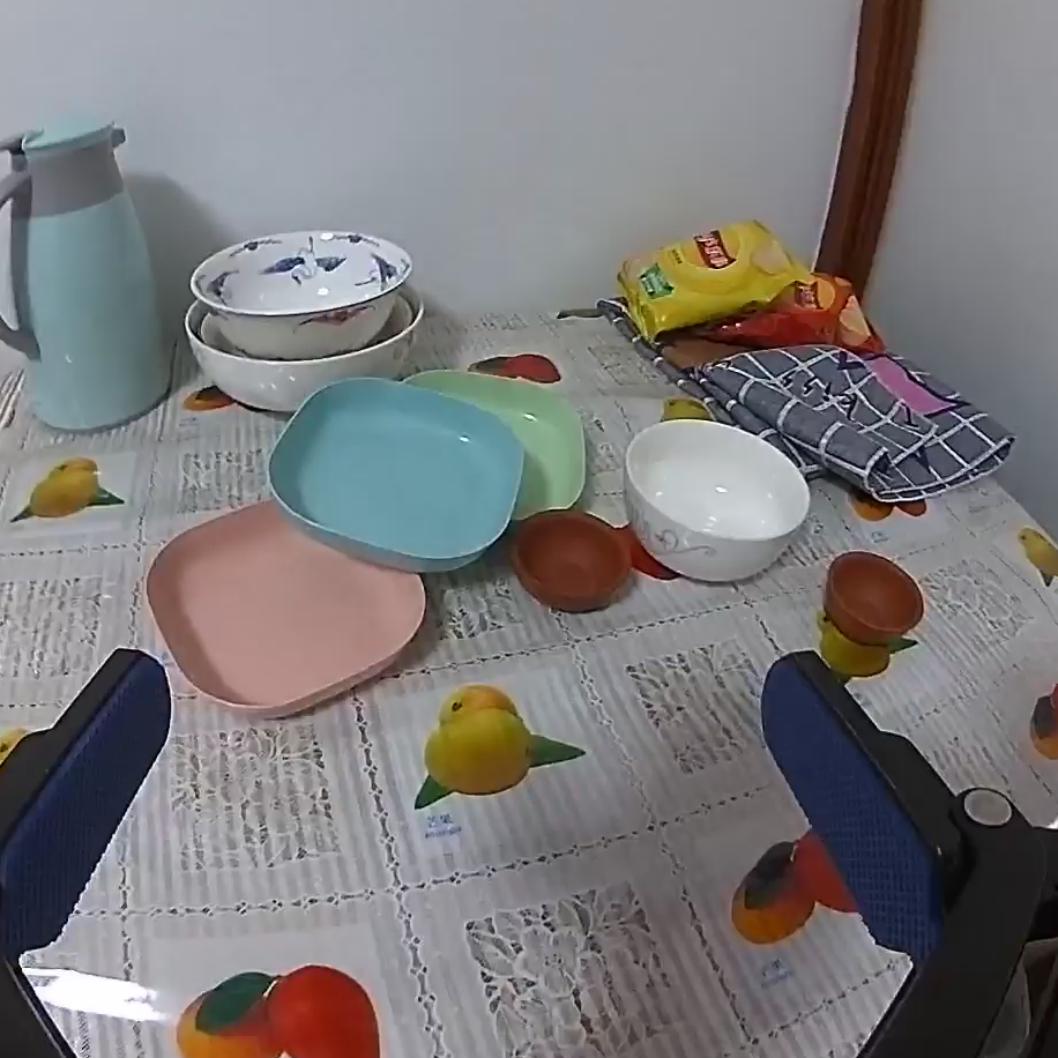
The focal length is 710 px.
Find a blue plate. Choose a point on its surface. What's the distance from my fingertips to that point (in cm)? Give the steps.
Where the fingertips would meet: at (466, 640), depth ≈ 13.1 cm
Blue plate: at (405, 477), depth ≈ 43.4 cm
Ahead = object depth − fingertip depth = 43.4 − 13.1 = 30.3 cm
Right of the fingertips ≈ -3.7 cm
Down from the fingertips ≈ -2.1 cm
Straight-line distance = √(ahead² + right² + down²) = √(30.3² + (-3.7)² + (-2.1)²) = 30.6 cm
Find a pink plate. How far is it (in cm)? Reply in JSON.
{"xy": [270, 618], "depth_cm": 38.3}
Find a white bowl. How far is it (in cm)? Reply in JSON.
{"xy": [713, 498], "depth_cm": 47.4}
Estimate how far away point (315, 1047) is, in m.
0.20
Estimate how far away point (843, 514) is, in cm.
49.0
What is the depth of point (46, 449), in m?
0.49
